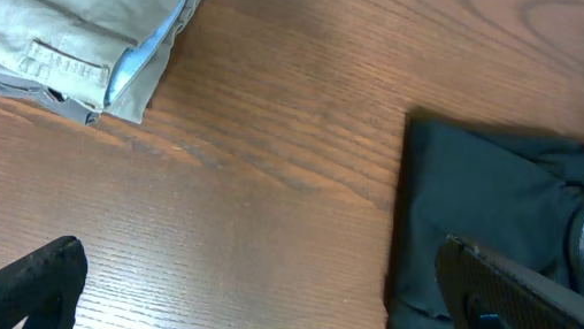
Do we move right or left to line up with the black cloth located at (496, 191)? right
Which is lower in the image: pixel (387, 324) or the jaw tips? pixel (387, 324)
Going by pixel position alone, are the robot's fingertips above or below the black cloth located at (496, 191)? below
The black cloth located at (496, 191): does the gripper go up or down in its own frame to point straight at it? down
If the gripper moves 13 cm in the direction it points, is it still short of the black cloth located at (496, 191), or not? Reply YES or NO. YES
